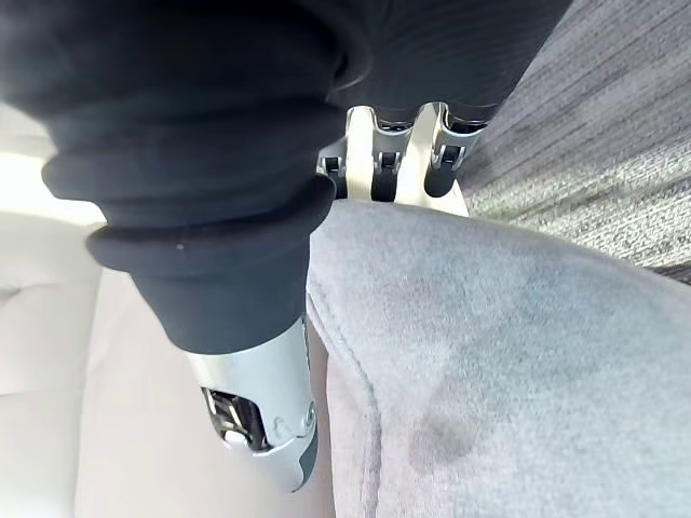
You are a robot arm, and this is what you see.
Along the viewing direction, how far away is point <460, 310> (centimetres)? Reply in plain English.
Close to 10.3 centimetres.
How far away does point <632, 422> sit from the point where this was shot (centimetres)? Reply in plain English.
Estimated at 6.8 centimetres.
distance from camera to point <438, 92> (centimetres)? Reply in plain English.
Looks like 7.4 centimetres.
Next, the distance between point <56, 173> and point <438, 92>. [centimetres] Reply in plain English.
Close to 7.5 centimetres.
Depth estimate for point <653, 466>, please. [centimetres] Reply in plain English.
About 6.4 centimetres.
Which one is less deep in the scene, point <541, 268> or point <56, 173>? Reply in plain English.
That would be point <56, 173>.
How far do you reckon point <460, 310> is from point <653, 466> (centimetres)? Reply in plain English.
Roughly 5.4 centimetres in a straight line.
What's the camera's distance to point <551, 459> (centimetres)? Reply in plain English.
Around 7.3 centimetres.
